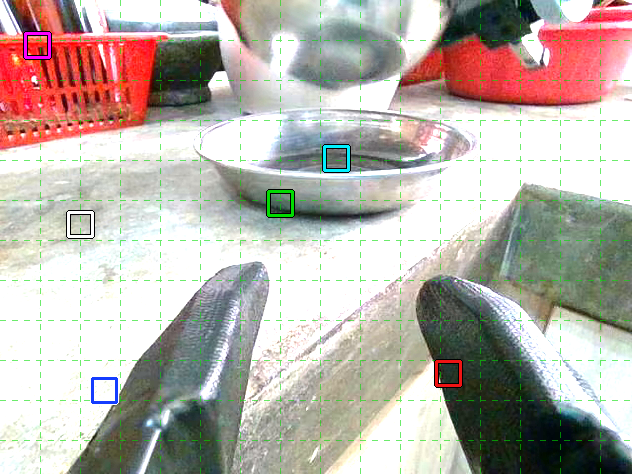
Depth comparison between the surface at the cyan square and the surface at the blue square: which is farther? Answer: the surface at the cyan square
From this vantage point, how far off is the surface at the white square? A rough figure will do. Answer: approx. 20 cm
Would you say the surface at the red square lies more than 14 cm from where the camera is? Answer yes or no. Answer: no
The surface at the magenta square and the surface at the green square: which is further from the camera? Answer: the surface at the magenta square
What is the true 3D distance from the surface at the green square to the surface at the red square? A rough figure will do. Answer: approx. 14 cm
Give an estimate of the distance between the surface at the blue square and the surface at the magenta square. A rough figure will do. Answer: approx. 33 cm
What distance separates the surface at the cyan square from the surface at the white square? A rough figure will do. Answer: approx. 17 cm
